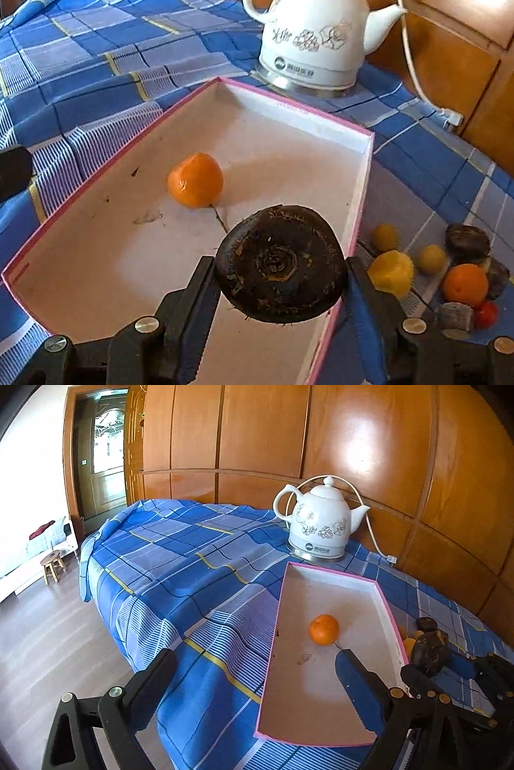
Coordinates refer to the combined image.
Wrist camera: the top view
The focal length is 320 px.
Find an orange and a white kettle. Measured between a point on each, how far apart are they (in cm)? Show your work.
Orange: at (195, 180), depth ~ 22.4 cm
White kettle: at (318, 24), depth ~ 36.7 cm
Gap in the image plane ~ 22.4 cm
Depth gap = 36.7 - 22.4 = 14.3 cm
Total distance = sqrt(gap in the image plane**2 + depth gap**2) = sqrt(22.4**2 + 14.3**2) = 26.6 cm
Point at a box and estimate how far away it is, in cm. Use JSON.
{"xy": [362, 174], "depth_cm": 28.4}
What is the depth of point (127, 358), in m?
0.061
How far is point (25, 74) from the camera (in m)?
0.345
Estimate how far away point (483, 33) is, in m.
0.390
